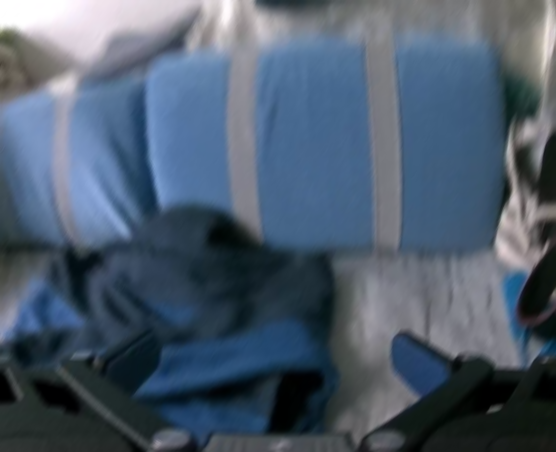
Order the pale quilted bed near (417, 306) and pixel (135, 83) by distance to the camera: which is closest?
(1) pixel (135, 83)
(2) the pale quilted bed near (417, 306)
(2)
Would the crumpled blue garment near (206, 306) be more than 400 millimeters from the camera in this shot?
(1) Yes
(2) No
(1)
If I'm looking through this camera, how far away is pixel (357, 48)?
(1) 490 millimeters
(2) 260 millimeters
(1)
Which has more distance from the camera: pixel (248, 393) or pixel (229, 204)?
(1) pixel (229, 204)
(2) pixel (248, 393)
(1)
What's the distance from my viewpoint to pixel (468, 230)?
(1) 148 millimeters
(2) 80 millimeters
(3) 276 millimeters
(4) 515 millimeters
(4)
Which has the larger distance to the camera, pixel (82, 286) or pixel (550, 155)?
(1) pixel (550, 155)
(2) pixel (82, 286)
(2)
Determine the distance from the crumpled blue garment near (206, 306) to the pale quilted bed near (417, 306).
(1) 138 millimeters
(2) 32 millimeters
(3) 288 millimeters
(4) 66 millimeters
(3)
